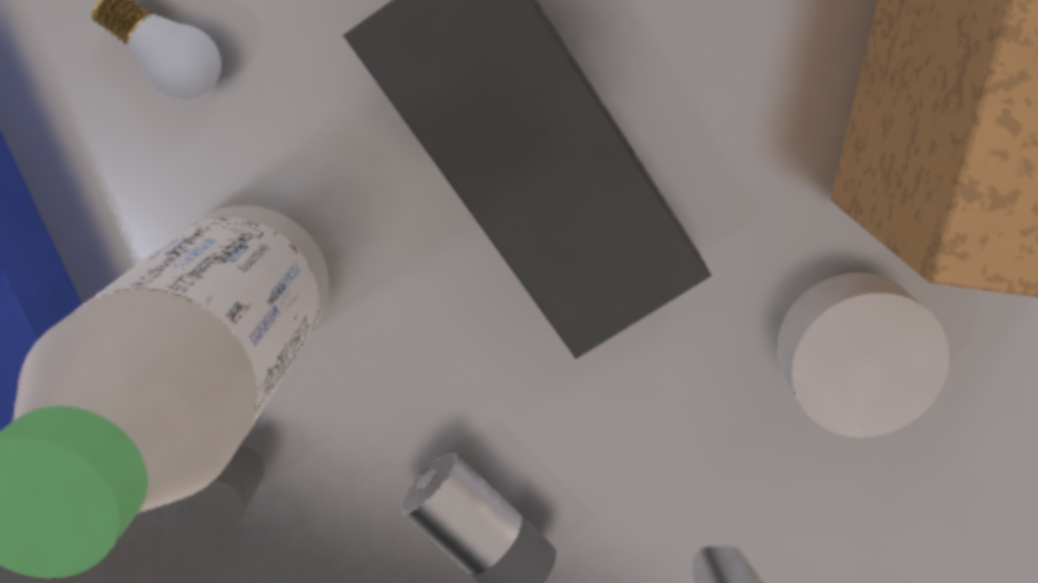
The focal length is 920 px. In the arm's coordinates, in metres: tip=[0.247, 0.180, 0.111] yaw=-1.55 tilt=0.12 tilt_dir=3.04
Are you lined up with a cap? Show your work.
Cap: at (229, 491)
Spot straight below the gripper: (458, 209)
Offset right in the image: about -0.074 m
Offset up in the image: about -0.086 m
Image right, in the arm's axes = (cos(yaw), sin(yaw)) = (cos(-1.55), sin(-1.55)) = (0.021, -1.000)
Image up, in the arm's axes = (-sin(yaw), cos(yaw)) = (1.000, 0.021)
Move = offset right * image right + offset up * image up = -0.074 * (0.021, -1.000) + (-0.086) * (1.000, 0.021) = (-0.088, 0.072) m
New position = tip + move = (0.247, 0.180) + (-0.088, 0.072) = (0.159, 0.252) m
Distance to move = sqrt((-0.088)^2 + 0.072^2) = 0.114 m
Lined up (within 0.02 m)? 0.114 >= 0.02, so no
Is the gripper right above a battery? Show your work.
Battery: at (478, 526)
Spot straight below the gripper: (458, 209)
Offset right in the image: about 0.006 m
Offset up in the image: about -0.099 m
Image right, in the arm's axes = (cos(yaw), sin(yaw)) = (cos(-1.55), sin(-1.55)) = (0.021, -1.000)
Image up, in the arm's axes = (-sin(yaw), cos(yaw)) = (1.000, 0.021)
Move = offset right * image right + offset up * image up = 0.006 * (0.021, -1.000) + (-0.099) * (1.000, 0.021) = (-0.099, -0.008) m
New position = tip + move = (0.247, 0.180) + (-0.099, -0.008) = (0.148, 0.172) m
Distance to move = sqrt((-0.099)^2 + (-0.008)^2) = 0.099 m
Lined up (within 0.02 m)? 0.099 >= 0.02, so no
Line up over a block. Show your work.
Block: at (528, 147)
Spot straight below the gripper: (458, 209)
Offset right in the image: about 0.023 m
Offset up in the image: about 0.026 m
Image right, in the arm's axes = (cos(yaw), sin(yaw)) = (cos(-1.55), sin(-1.55)) = (0.021, -1.000)
Image up, in the arm's axes = (-sin(yaw), cos(yaw)) = (1.000, 0.021)
Move = offset right * image right + offset up * image up = 0.023 * (0.021, -1.000) + 0.026 * (1.000, 0.021) = (0.026, -0.022) m
New position = tip + move = (0.247, 0.180) + (0.026, -0.022) = (0.273, 0.158) m
Distance to move = sqrt(0.026^2 + (-0.022)^2) = 0.034 m
Lined up before moving (within 0.02 m)? 0.034 >= 0.02, so no
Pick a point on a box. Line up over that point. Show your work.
Box: at (1005, 122)
Spot straight below the gripper: (458, 209)
Offset right in the image: about 0.129 m
Offset up in the image: about 0.042 m
Image right, in the arm's axes = (cos(yaw), sin(yaw)) = (cos(-1.55), sin(-1.55)) = (0.021, -1.000)
Image up, in the arm's axes = (-sin(yaw), cos(yaw)) = (1.000, 0.021)
Move = offset right * image right + offset up * image up = 0.129 * (0.021, -1.000) + 0.042 * (1.000, 0.021) = (0.045, -0.128) m
New position = tip + move = (0.247, 0.180) + (0.045, -0.128) = (0.292, 0.052) m
Distance to move = sqrt(0.045^2 + (-0.128)^2) = 0.136 m
Lined up before moving (within 0.02 m)? 0.136 >= 0.02, so no
